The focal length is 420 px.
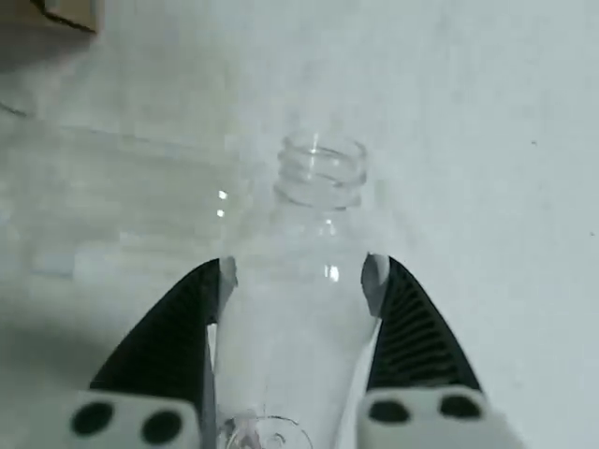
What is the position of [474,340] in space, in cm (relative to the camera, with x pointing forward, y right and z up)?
(25.0, 9.8, -6.9)

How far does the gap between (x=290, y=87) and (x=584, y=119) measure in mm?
151

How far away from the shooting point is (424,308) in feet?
0.361

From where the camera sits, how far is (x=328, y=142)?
21.2 cm

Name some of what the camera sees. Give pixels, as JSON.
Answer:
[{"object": "bottle", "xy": [314, 234]}]

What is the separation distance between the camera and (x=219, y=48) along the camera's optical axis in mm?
198

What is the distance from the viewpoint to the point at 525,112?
213 mm

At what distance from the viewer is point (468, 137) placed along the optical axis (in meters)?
0.216

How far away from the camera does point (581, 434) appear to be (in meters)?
0.273

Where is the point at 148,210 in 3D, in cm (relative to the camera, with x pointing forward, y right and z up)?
(21.7, -8.2, 0.8)

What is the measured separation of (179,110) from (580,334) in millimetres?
260

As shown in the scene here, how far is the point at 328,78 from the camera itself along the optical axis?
204 millimetres

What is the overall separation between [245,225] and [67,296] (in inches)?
4.07

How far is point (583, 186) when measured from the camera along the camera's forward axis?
0.227 meters

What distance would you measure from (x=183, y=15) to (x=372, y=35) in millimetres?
87
